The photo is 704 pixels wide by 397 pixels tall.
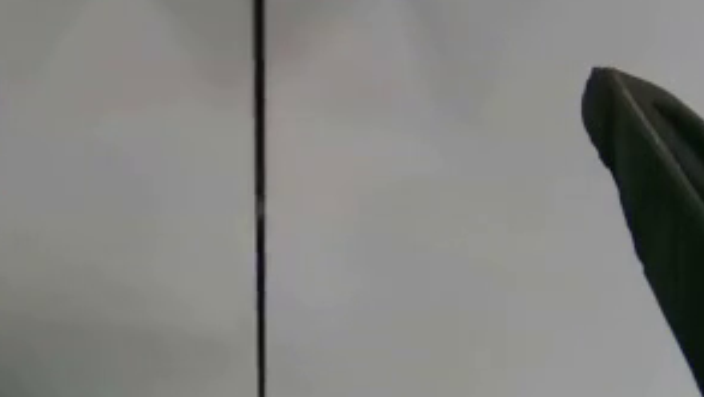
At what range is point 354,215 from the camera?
31.8cm

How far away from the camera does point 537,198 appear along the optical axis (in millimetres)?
303

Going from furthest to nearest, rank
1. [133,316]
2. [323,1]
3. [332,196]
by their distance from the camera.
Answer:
[133,316]
[332,196]
[323,1]

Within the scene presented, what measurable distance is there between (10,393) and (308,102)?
1.197 ft

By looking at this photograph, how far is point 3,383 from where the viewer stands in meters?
0.50

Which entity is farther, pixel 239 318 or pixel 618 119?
pixel 239 318

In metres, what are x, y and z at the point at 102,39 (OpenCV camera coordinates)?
(-0.082, -0.052, 0.247)

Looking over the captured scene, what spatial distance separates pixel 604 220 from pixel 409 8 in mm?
132

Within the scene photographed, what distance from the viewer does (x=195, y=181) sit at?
30.7 centimetres

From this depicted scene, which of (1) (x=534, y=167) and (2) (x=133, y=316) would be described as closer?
(1) (x=534, y=167)

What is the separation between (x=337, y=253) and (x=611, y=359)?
0.534 ft

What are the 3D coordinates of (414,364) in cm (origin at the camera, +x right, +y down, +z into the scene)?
(3.1, 8.6, 43.5)

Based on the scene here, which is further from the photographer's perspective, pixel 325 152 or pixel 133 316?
pixel 133 316

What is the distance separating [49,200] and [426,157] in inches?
6.29

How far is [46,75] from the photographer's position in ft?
0.86

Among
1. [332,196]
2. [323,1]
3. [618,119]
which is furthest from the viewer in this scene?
[332,196]

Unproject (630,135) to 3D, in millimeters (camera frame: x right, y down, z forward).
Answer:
(39, -9, 119)

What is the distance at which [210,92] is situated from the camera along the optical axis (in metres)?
0.27

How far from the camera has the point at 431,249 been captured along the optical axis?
1.100 feet

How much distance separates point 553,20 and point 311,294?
0.19 metres

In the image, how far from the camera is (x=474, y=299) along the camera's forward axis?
0.37 metres

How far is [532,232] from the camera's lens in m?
0.32

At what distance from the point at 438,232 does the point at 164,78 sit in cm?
12.7
